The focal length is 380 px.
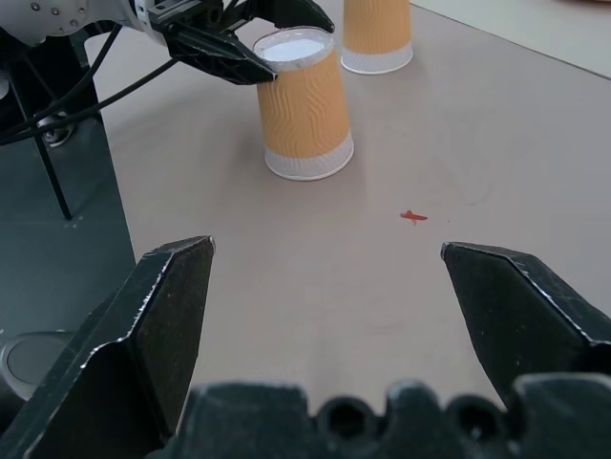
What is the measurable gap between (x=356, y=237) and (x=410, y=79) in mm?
195

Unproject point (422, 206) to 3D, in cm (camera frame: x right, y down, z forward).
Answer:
(7.9, -1.2, 24.4)

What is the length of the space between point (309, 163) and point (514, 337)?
214 mm

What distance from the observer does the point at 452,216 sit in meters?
0.234

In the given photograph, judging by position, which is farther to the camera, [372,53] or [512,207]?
[372,53]

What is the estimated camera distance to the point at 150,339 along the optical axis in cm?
6.1

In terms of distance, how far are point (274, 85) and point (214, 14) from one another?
3.10 inches

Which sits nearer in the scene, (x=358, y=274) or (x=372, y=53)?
(x=358, y=274)

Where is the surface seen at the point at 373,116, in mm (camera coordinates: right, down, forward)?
(63, -93, 320)

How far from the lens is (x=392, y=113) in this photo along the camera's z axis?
319 mm

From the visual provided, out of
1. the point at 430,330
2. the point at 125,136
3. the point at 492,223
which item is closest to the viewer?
the point at 430,330

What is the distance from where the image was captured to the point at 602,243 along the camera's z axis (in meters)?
0.203

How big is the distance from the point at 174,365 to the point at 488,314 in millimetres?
66

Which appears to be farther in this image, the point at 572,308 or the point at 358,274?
the point at 358,274

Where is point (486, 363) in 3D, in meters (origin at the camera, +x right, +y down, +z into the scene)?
(0.042, 0.031, 0.084)

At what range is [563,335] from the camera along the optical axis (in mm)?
60

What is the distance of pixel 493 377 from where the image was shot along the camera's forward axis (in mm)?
81

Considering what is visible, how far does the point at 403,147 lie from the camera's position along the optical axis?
286 millimetres

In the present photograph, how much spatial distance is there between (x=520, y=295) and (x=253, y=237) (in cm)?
19.1

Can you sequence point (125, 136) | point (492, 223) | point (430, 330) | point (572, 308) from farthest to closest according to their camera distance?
point (125, 136) → point (492, 223) → point (430, 330) → point (572, 308)

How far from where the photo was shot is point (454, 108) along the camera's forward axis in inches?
12.20

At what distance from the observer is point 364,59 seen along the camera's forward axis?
0.363m
